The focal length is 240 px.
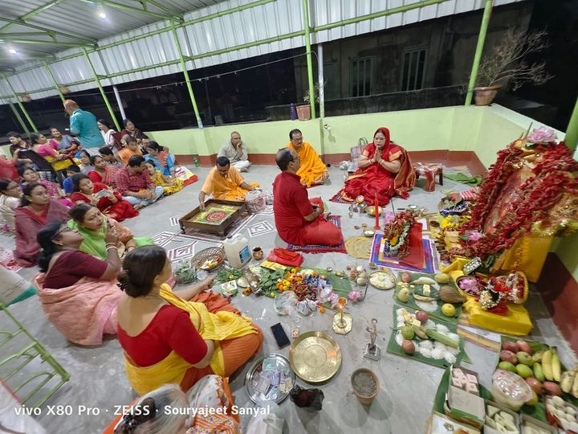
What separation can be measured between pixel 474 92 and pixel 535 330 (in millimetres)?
4690

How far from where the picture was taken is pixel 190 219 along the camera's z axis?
407 centimetres

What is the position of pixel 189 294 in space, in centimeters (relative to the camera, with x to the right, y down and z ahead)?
(-92, 71, 216)

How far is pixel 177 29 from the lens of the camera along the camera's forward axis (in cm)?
653

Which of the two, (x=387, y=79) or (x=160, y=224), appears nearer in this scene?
(x=160, y=224)

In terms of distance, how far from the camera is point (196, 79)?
7.50 metres

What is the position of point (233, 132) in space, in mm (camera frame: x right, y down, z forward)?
(-1675, -2543, 7066)

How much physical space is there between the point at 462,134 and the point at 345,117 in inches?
99.4

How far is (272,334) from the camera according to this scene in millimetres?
2199

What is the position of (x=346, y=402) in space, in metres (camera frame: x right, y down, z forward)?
(0.40, 1.30, 1.66)

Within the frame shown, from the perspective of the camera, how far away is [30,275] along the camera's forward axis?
3682mm

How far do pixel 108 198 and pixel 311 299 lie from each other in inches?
181

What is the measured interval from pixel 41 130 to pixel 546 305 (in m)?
17.2

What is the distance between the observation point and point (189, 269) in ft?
9.53

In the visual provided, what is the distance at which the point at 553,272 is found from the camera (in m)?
2.08

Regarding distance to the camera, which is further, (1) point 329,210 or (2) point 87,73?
(2) point 87,73

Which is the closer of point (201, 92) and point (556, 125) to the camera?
point (556, 125)

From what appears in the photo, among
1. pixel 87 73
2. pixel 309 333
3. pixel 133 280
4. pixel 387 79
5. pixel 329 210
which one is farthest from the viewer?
pixel 87 73

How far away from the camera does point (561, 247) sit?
203cm

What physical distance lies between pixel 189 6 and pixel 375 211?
6.86 metres

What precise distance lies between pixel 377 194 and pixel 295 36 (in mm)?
4395

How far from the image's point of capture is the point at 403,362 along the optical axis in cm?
185

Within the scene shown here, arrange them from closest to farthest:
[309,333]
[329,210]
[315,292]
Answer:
[309,333] → [315,292] → [329,210]
